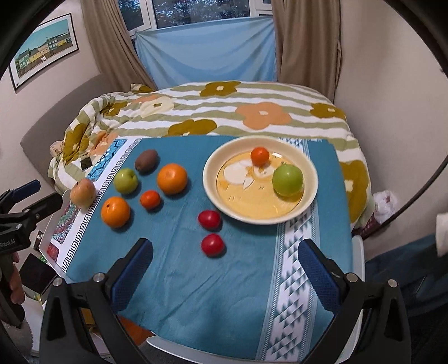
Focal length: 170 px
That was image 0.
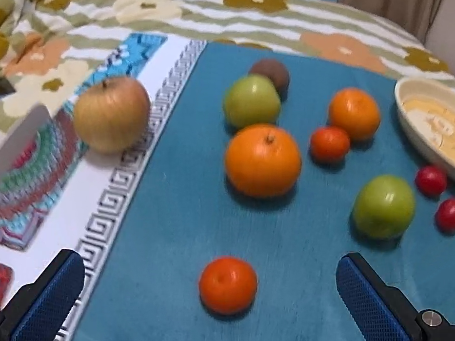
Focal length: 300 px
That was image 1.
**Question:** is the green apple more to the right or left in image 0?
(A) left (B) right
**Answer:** (A)

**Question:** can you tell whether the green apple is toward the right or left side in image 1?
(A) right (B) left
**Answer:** (A)

